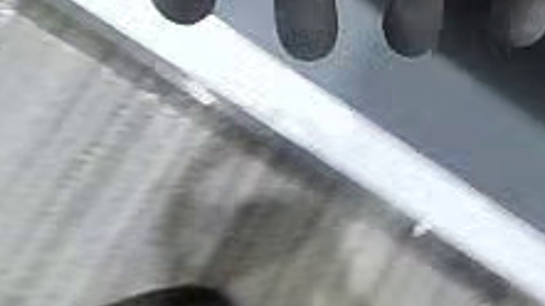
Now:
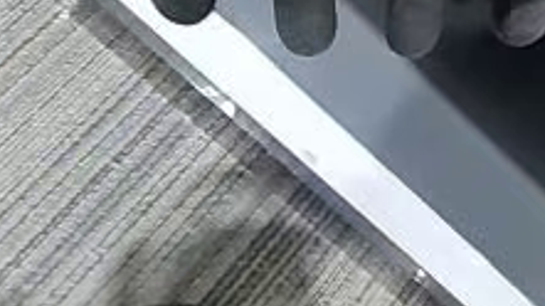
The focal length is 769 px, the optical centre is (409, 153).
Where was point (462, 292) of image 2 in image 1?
[460, 234]
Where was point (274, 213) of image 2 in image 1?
[259, 181]
